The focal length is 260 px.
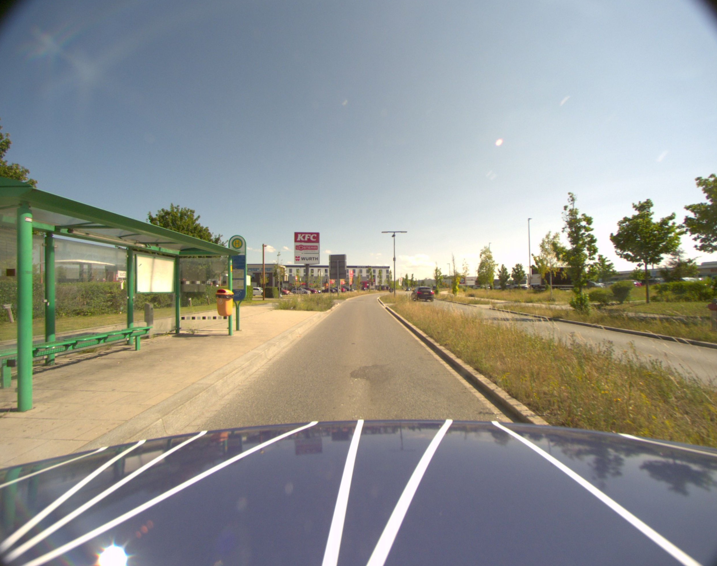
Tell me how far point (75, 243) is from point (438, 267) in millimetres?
40728

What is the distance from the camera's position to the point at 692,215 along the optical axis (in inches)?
476

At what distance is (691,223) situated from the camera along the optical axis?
13017mm

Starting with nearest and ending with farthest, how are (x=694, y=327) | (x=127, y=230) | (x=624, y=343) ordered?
(x=127, y=230)
(x=624, y=343)
(x=694, y=327)

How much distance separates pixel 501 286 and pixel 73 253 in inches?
2071

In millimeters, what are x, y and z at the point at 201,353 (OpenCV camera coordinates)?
(-3532, 1607, 5893)

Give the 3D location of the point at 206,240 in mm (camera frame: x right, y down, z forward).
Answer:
(-10295, -2863, 17935)

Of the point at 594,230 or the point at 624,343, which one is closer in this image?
the point at 624,343

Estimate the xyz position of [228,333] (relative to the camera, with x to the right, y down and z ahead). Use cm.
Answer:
(-361, 142, 727)

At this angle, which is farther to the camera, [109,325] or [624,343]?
[109,325]

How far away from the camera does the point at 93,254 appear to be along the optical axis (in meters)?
5.21

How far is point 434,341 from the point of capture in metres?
6.43

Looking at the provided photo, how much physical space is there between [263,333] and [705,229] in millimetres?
19664

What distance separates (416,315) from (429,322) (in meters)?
1.77

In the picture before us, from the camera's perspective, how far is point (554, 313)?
13022 mm

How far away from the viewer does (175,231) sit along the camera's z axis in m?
16.2

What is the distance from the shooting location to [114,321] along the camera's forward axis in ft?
32.3

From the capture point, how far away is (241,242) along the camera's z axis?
26.5 feet

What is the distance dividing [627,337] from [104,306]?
67.7 feet

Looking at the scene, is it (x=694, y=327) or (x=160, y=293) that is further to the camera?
(x=694, y=327)

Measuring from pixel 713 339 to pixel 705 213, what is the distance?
854cm

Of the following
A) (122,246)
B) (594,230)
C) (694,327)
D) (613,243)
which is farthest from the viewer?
(613,243)

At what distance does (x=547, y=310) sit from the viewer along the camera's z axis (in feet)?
52.1
